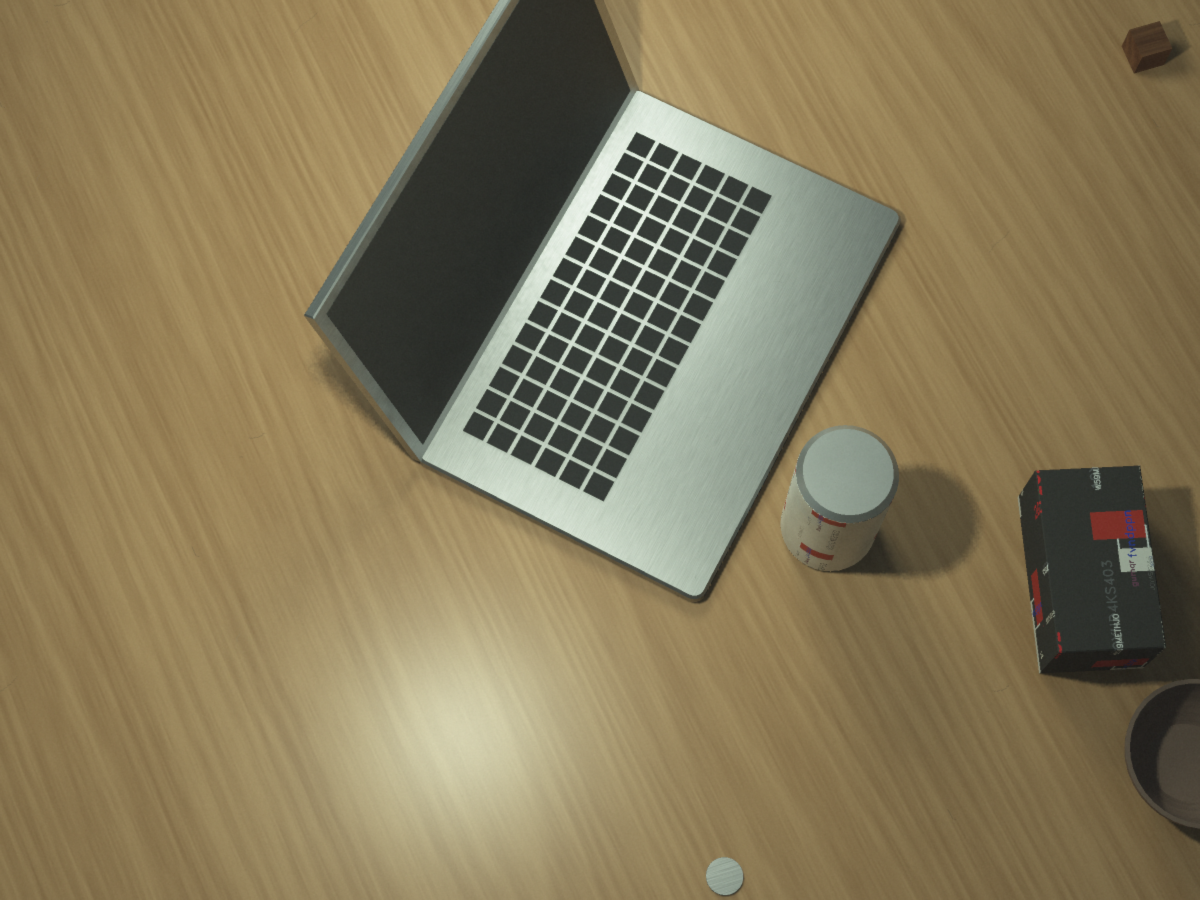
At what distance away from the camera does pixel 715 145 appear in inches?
59.76

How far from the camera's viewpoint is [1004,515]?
1.440 metres

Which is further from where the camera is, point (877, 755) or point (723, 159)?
point (723, 159)

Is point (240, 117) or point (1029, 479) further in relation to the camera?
point (240, 117)

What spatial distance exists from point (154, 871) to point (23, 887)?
0.086 m

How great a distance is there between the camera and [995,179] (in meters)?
1.523

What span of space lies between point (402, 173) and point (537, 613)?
319 mm

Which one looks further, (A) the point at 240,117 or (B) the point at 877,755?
(A) the point at 240,117

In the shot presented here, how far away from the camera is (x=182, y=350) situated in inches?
58.14

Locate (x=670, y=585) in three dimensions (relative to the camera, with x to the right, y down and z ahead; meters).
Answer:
(0.048, 0.092, 1.410)

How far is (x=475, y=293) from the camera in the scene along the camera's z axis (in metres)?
1.425

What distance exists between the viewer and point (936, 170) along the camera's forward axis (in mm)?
1526

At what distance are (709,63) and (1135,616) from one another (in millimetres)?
521

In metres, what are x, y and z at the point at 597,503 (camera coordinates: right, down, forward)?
(-0.002, 0.037, 1.429)

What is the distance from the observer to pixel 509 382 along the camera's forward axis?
4.777 feet

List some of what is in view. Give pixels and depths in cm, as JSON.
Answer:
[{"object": "block", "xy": [1146, 47], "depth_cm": 153.2}, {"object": "laptop", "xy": [596, 297], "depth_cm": 147.8}]

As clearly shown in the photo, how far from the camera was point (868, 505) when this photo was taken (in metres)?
1.314

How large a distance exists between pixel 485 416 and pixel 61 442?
0.980 feet
